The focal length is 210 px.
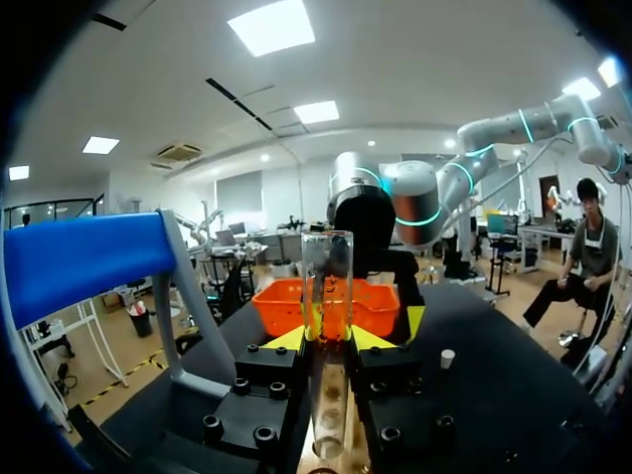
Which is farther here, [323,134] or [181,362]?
[323,134]

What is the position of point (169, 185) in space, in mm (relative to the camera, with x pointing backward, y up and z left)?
(-4382, 1341, 3711)

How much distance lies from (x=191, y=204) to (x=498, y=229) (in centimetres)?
652.0

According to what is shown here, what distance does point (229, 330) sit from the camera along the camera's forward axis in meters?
0.446

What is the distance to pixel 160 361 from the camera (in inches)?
48.14

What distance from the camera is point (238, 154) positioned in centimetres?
387.9

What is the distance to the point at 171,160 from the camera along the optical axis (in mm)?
3446

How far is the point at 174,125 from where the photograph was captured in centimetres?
228.7

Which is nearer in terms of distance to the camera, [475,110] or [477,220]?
[475,110]

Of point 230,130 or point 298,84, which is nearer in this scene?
point 298,84

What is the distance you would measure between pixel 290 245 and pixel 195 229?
2.003 m

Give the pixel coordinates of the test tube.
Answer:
(328, 289)

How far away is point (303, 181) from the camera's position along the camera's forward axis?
527.5 centimetres

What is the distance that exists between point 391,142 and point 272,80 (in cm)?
296.8

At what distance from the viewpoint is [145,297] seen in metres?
2.859

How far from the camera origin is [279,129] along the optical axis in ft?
10.937

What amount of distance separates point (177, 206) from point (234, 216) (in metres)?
1.716

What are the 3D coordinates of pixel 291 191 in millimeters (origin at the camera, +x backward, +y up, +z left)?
(-5375, 1160, 633)
